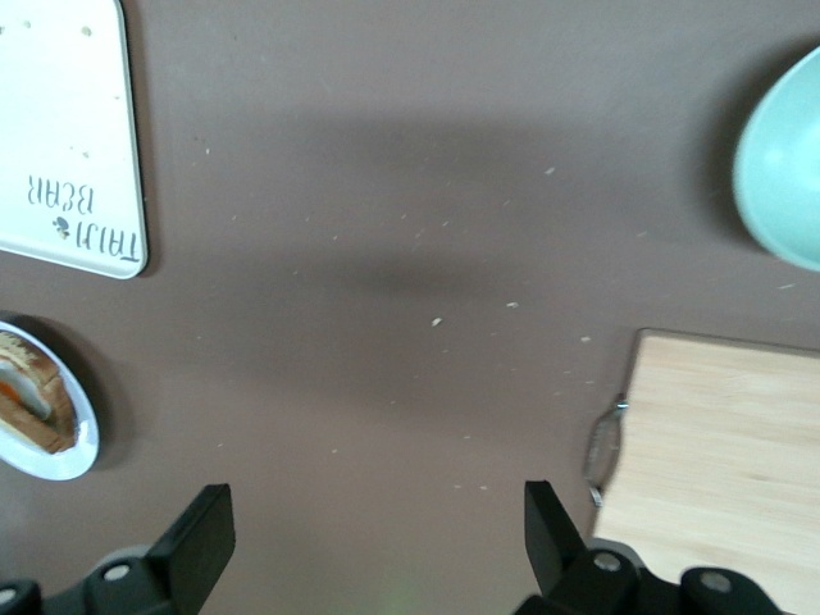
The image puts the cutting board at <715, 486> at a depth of 40 cm.
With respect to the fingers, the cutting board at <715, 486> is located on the right.
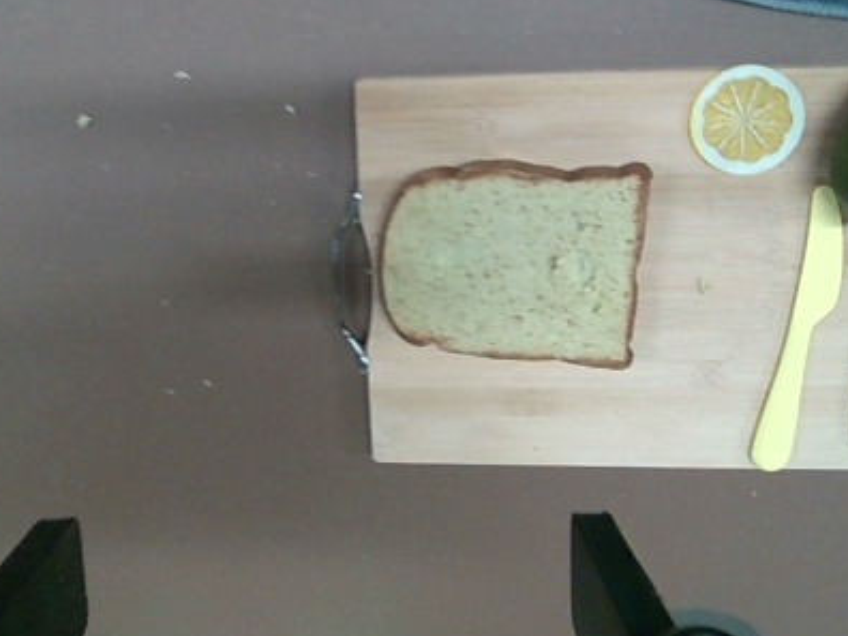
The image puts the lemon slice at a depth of 43 cm.
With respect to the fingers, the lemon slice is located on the right.
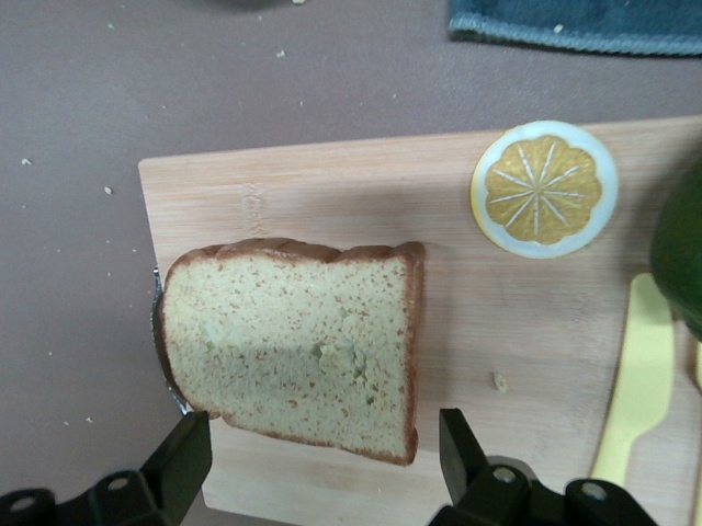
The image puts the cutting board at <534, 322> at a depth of 20 cm.
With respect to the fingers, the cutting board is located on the right.
